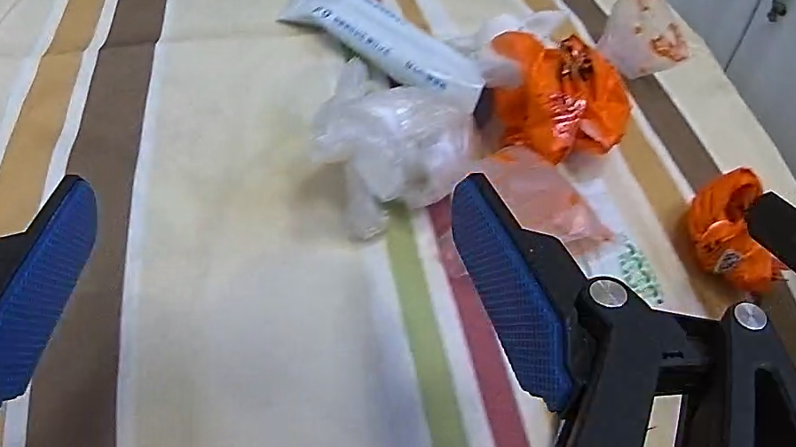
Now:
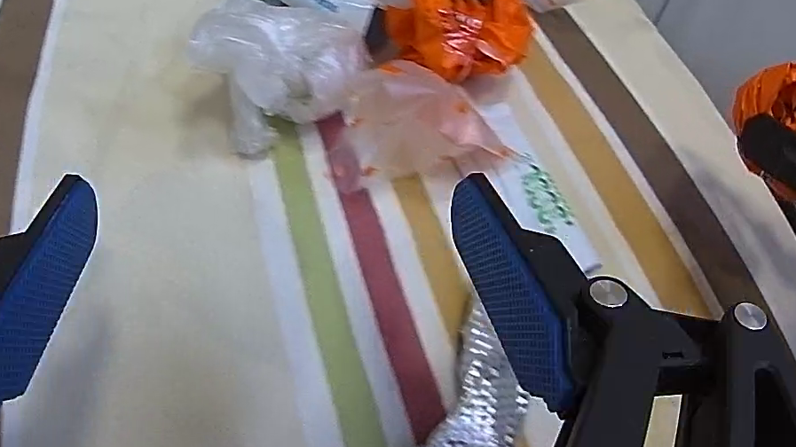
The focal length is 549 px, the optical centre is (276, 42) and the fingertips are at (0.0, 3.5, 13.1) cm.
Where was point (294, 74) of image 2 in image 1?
[411, 162]
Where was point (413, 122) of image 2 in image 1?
[531, 215]
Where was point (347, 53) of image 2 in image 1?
[461, 137]
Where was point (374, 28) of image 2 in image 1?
[482, 107]
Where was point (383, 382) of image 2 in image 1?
out of view
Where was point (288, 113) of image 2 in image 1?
[404, 199]
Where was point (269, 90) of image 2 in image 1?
[390, 180]
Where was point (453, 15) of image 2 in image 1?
[562, 98]
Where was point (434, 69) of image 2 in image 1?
[541, 152]
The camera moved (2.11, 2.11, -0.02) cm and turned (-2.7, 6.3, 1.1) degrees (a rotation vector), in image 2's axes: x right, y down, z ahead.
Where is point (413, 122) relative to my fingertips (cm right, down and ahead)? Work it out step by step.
Match in image 1: (531, 215)
Lens distortion: too large to triangulate
Depth by eye ≈ 16.7 cm
Right of the camera = (x - centre x) · depth / focal length = (413 - 276) · 16.7 / 549 = 4.2 cm
Down from the camera = (y - centre y) · depth / focal length = (122 - 42) · 16.7 / 549 = 2.4 cm
From the fingertips = (right, down, depth) - fingertips = (4.2, 2.4, 16.7) - (0.0, 3.5, 13.1) = (4.2, -1.1, 3.6) cm
Between the fingers? no
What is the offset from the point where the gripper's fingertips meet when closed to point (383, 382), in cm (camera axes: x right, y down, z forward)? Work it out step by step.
Match in image 1: out of view, so can't triangulate
Depth by eye ≈ 13.5 cm
Right of the camera ≈ 3.1 cm
Down from the camera ≈ 9.9 cm
From the fingertips = (right, down, depth) - fingertips = (3.1, 9.9, 13.5) - (0.0, 3.5, 13.1) = (3.1, 6.4, 0.4) cm
Between the fingers? no
